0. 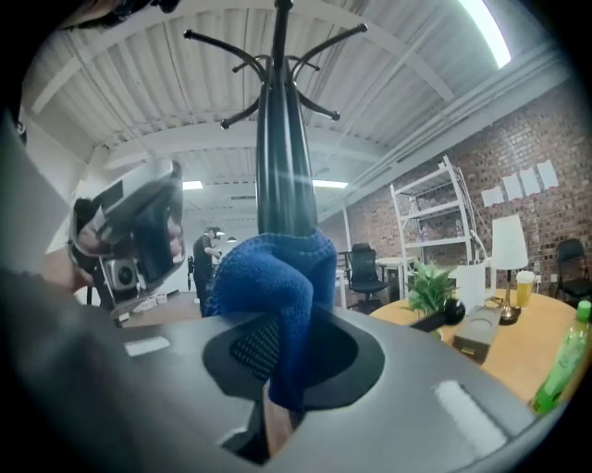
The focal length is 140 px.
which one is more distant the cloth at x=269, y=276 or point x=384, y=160 Point x=384, y=160.
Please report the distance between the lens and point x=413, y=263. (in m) 2.08 m.
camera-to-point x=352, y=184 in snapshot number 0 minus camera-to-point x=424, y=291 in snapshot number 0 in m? 2.99 m.
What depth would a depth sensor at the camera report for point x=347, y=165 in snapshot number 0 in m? 2.96 m.
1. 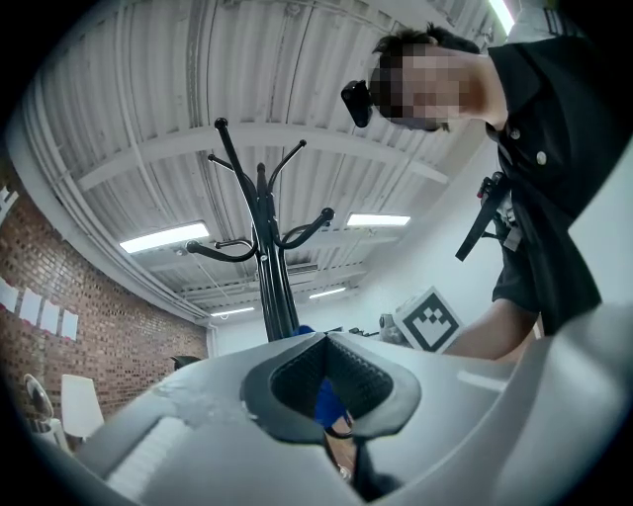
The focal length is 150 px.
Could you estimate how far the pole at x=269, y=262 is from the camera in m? 0.24 m.
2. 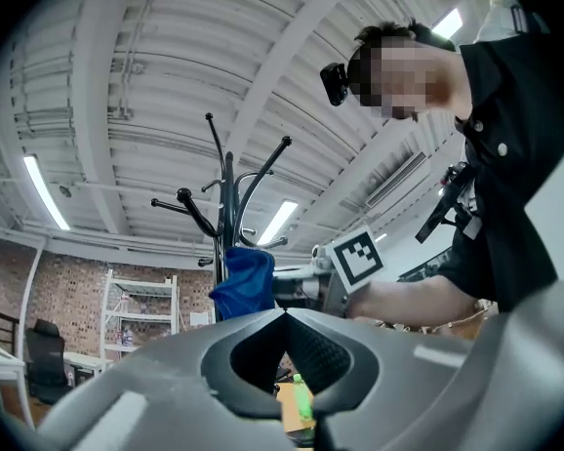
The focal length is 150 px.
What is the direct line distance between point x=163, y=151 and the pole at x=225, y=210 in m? 1.88 m.
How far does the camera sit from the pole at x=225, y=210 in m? 0.30 m.
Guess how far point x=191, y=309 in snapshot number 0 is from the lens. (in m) 2.53 m.
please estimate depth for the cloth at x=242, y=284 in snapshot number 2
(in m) 0.17 m.
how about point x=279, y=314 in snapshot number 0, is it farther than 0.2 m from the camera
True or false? False.
